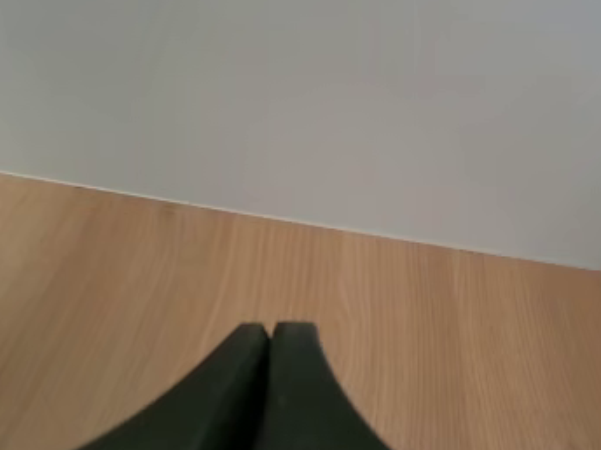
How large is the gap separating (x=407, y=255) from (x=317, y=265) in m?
0.071

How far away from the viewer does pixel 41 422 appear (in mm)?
370

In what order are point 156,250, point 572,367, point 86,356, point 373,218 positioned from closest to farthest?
point 86,356
point 572,367
point 156,250
point 373,218

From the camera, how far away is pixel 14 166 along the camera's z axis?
51.5 cm

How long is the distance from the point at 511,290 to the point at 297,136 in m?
0.191

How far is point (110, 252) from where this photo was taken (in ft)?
1.551

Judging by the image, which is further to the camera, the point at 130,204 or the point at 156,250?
the point at 130,204

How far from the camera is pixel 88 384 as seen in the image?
391mm

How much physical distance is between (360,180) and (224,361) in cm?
39.6

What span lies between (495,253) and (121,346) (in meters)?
0.280

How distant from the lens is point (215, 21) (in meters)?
0.422

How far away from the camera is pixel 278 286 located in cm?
46.7

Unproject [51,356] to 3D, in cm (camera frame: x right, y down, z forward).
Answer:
(-14.1, 7.4, 40.3)

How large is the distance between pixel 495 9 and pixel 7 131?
0.348 meters

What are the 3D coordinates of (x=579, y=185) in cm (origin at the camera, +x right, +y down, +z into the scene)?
(20.0, -2.8, 47.1)

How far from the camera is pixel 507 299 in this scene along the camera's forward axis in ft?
1.587

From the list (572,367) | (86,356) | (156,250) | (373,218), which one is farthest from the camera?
(373,218)

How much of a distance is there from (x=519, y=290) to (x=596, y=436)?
12.0 centimetres

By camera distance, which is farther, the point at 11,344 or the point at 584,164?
the point at 584,164

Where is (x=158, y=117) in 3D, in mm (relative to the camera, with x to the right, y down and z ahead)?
(-98, -75, 473)

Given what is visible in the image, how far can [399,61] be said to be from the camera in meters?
0.426

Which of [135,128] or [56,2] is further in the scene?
[135,128]

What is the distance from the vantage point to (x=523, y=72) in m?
0.421
